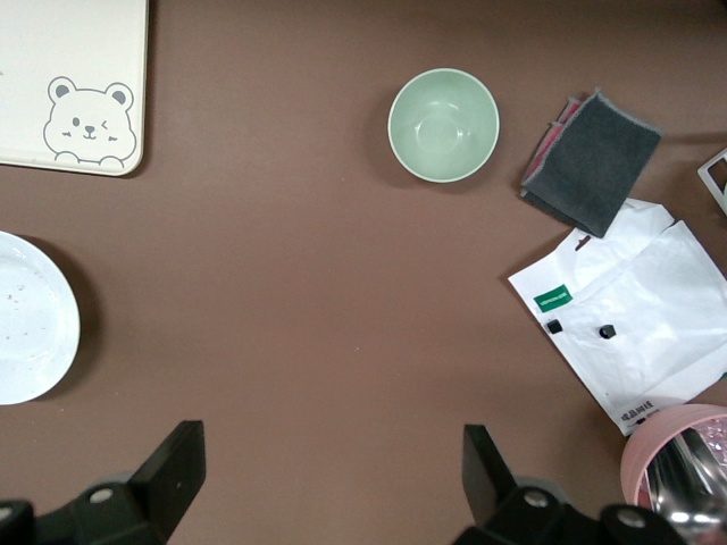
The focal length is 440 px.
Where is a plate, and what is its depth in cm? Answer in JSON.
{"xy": [39, 309], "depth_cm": 56.3}
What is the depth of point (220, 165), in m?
0.54
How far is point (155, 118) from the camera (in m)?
0.54
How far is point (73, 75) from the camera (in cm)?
52.9
